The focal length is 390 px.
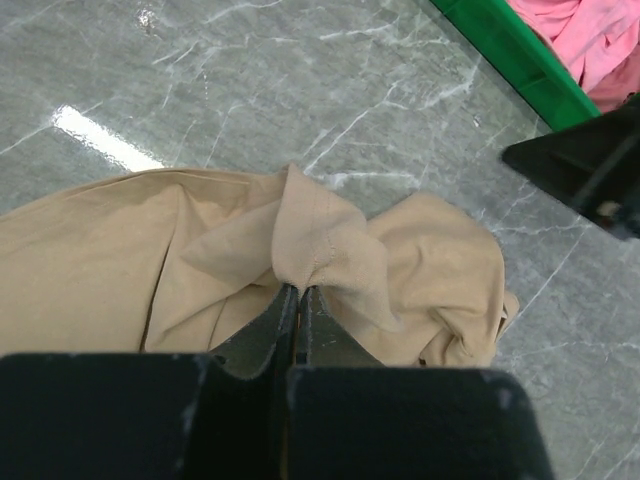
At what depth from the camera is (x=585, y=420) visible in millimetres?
496

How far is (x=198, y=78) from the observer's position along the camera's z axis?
0.313 meters

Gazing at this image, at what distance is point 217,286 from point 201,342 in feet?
0.150

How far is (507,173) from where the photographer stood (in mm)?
448

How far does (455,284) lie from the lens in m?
0.329

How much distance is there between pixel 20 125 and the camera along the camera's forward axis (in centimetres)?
26.5

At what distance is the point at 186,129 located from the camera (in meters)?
0.308

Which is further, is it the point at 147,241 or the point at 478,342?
the point at 478,342

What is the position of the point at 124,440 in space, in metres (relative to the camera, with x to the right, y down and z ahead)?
(-0.015, 0.015, 0.030)

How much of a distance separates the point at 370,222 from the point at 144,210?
7.27 inches

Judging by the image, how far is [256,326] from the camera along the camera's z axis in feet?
0.318

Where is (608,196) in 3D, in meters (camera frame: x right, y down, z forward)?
(0.184, -0.029, 0.245)

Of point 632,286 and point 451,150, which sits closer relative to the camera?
point 451,150

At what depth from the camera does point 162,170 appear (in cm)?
28.6

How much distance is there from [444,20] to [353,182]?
0.214m

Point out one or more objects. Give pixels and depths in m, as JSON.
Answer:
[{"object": "green tray", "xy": [520, 55], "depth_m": 0.405}, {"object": "tan cloth", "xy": [120, 260], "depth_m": 0.277}]

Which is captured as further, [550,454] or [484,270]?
[550,454]

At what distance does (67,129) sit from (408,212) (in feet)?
0.913
